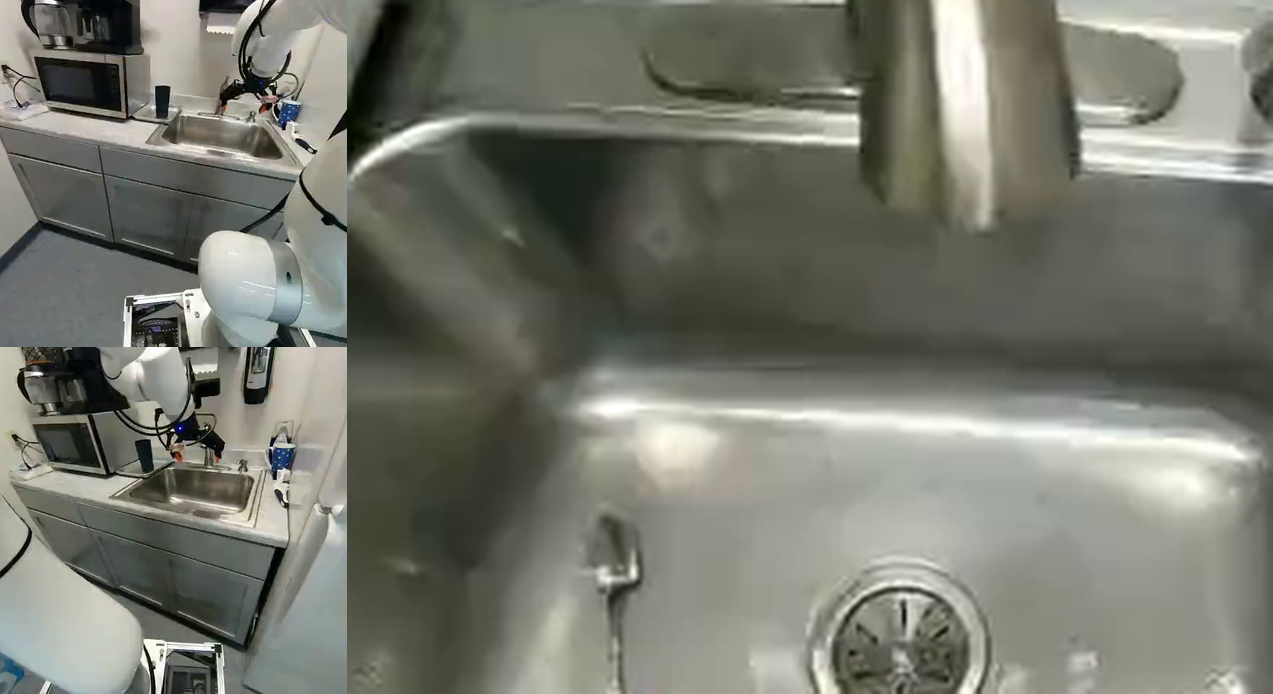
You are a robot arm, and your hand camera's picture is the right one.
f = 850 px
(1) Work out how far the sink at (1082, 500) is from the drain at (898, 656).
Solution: Approximately 0.158 m.
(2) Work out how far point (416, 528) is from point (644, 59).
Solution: Approximately 0.275 m.
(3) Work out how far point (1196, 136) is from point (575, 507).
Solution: Approximately 0.430 m.
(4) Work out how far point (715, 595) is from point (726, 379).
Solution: Approximately 0.143 m.
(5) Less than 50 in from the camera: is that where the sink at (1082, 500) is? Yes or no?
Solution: Yes
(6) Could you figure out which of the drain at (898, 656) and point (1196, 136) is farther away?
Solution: The farther one is the drain at (898, 656).
